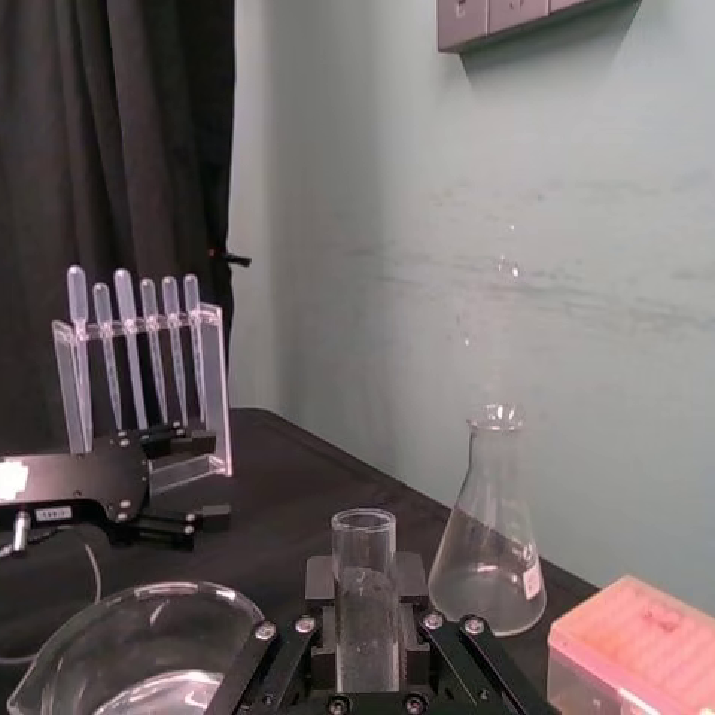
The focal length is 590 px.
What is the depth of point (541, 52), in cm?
70.8
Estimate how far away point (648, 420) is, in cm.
68.0
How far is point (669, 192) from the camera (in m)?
0.62
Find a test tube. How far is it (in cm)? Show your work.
Location: (364, 532)
Edge pixels: (335, 601), (398, 599)
Size in pixels = sqrt((398 - 335)^2 + (601 - 599)^2) = 63 px
True size: about 1.6 cm
Depth = focal length * true size / size in pixels = 590 * 1.6 / 63 = 15.0 cm
